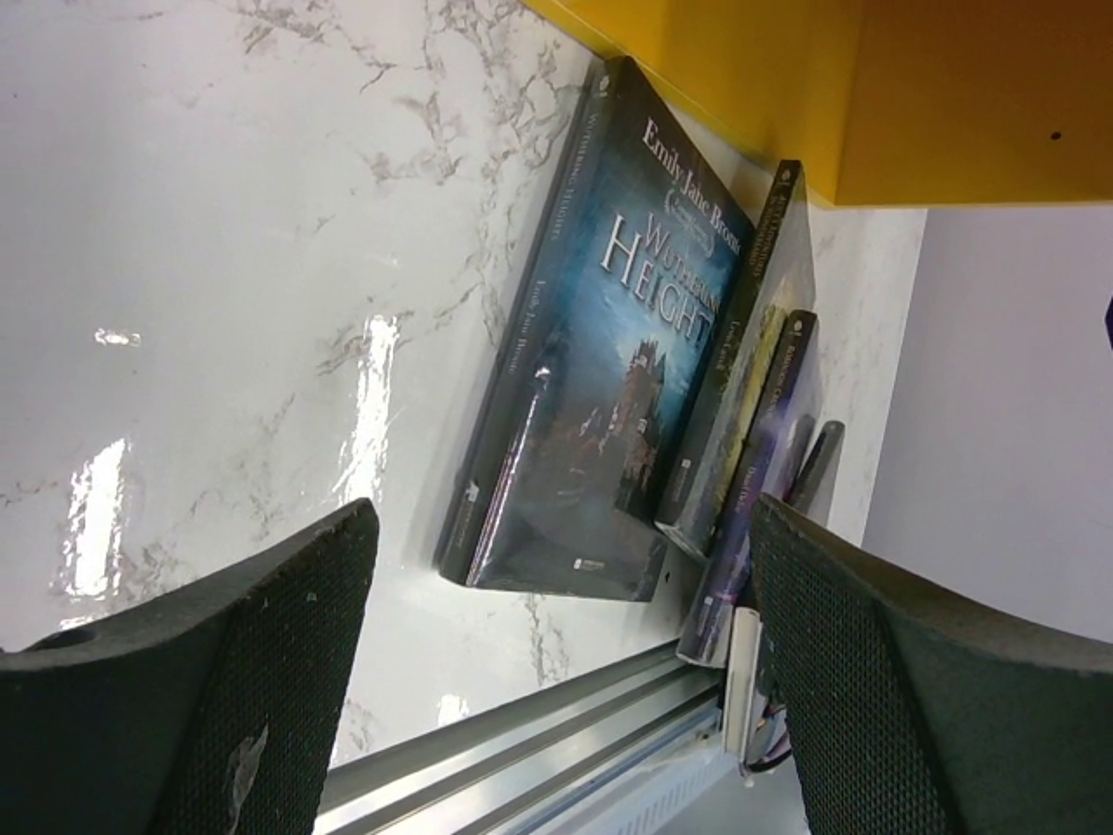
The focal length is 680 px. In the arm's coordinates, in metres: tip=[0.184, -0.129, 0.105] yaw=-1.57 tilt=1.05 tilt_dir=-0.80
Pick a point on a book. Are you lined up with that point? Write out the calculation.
Book: at (644, 239)
Going straight down, the gripper lands at: (308, 434)
Gap right in the picture ≈ 0.151 m
Gap up in the picture ≈ 0.061 m
Picture right, in the arm's axes = (cos(yaw), sin(yaw)) = (cos(-1.57), sin(-1.57)) = (0.001, -1.000)
Picture up, in the arm's axes = (-sin(yaw), cos(yaw)) = (1.000, 0.001)
Move = gap right × picture right + gap up × picture up = 0.151 × (0.001, -1.000) + 0.061 × (1.000, 0.001) = (0.061, -0.151) m
Goal = tip + move = (0.184, -0.129) + (0.061, -0.151) = (0.245, -0.280) m
Distance to move = √(0.061² + (-0.151)²) = 0.163 m
Lined up (within 0.02 m)? 0.163 ≥ 0.02, so no
